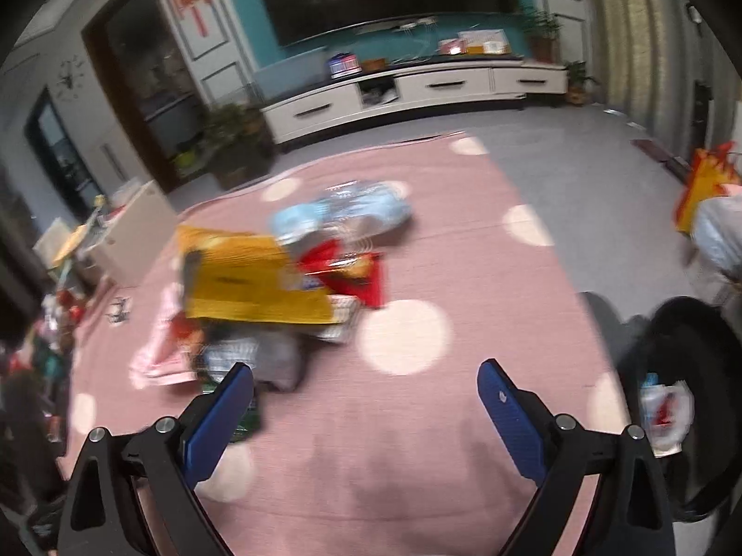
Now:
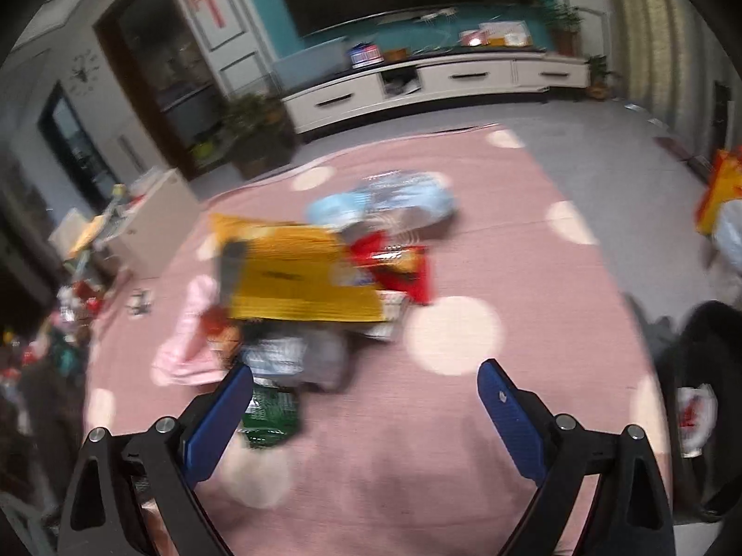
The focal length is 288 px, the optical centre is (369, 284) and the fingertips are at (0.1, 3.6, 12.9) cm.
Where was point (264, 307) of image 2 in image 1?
[217, 309]
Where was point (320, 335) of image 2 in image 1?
[273, 336]
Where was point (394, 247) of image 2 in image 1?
[350, 255]
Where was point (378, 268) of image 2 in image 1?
[328, 274]
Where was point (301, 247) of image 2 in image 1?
[250, 254]
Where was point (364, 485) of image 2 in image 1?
[326, 480]
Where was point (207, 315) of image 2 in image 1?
[176, 319]
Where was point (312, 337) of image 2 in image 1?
[265, 338]
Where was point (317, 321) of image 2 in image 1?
[268, 322]
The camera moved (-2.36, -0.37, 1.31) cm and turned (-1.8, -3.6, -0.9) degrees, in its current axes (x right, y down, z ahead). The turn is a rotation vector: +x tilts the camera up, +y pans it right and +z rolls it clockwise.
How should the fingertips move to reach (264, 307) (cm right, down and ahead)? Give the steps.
In image 1: (217, 309)
Lens distortion: too large to triangulate
Depth by eye: about 14.2 cm
Right of the camera: about -5.4 cm
Down from the camera: about 1.2 cm
From the fingertips = (right, down, depth) - fingertips = (-5.4, 1.2, 14.2) - (0.1, 3.6, 12.9) = (-5.5, -2.4, 1.3) cm
Between the fingers? no
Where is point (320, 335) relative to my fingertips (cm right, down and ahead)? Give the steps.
In image 1: (273, 336)
Lens distortion: too large to triangulate
Depth by eye: about 17.4 cm
Right of the camera = (x - centre x) * depth / focal length = (320 - 369) * 17.4 / 288 = -3.0 cm
Down from the camera = (y - centre y) * depth / focal length = (335 - 284) * 17.4 / 288 = 3.1 cm
From the fingertips = (right, down, depth) - fingertips = (-3.0, 3.1, 17.4) - (0.1, 3.6, 12.9) = (-3.1, -0.5, 4.5) cm
Between the fingers? no
